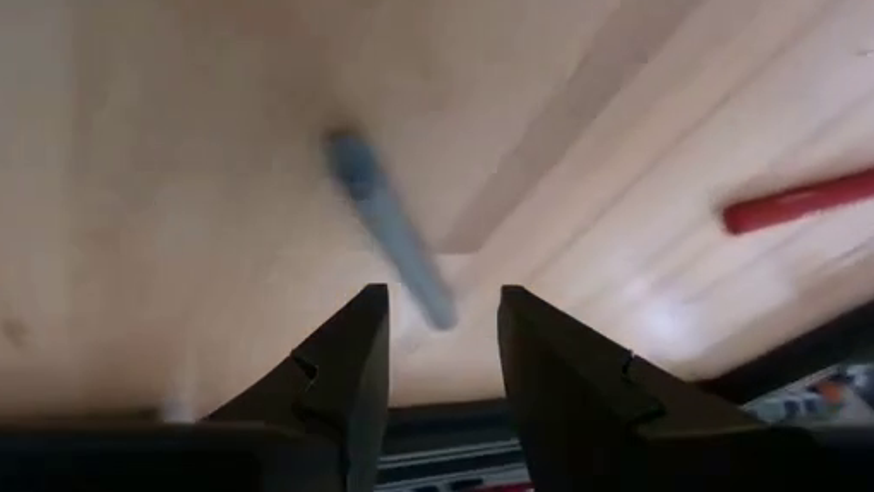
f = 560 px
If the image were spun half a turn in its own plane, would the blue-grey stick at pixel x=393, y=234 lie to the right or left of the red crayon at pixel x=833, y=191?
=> right
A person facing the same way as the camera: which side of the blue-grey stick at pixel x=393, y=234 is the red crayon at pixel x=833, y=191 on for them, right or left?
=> right
